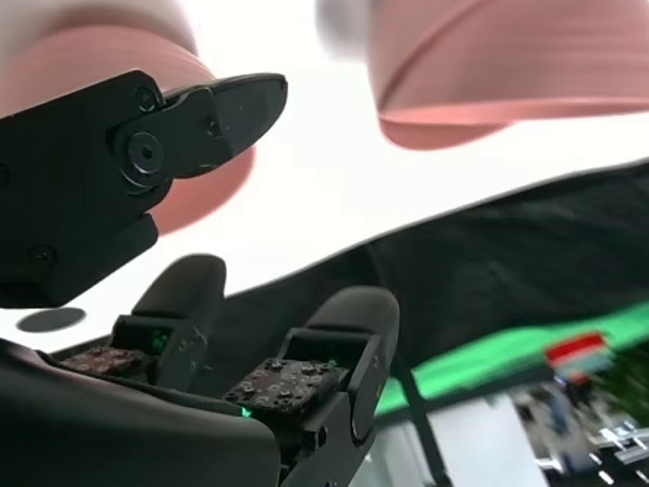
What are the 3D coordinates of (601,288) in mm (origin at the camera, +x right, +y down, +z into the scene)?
(434, 72, 919)

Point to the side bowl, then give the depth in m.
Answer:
(88, 57), 0.234 m

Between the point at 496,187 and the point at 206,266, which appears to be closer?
the point at 206,266

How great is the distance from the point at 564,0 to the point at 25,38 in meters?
0.21

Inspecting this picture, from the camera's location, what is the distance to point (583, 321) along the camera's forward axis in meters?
0.92

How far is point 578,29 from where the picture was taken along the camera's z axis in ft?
0.76

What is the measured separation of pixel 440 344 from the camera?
95.1 centimetres

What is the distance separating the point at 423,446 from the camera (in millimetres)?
1027

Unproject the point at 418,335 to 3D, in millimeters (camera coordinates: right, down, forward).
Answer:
(157, 155, 968)

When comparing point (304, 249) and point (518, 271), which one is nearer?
point (304, 249)

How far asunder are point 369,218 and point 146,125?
1.441 ft

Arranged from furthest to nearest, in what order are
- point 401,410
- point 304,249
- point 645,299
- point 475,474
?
point 475,474
point 401,410
point 645,299
point 304,249

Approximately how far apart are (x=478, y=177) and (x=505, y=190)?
65 mm

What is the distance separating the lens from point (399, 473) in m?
1.63

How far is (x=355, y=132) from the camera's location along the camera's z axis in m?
0.39

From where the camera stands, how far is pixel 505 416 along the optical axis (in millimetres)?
2053

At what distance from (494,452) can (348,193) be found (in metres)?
1.85

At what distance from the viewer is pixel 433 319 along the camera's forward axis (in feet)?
3.14
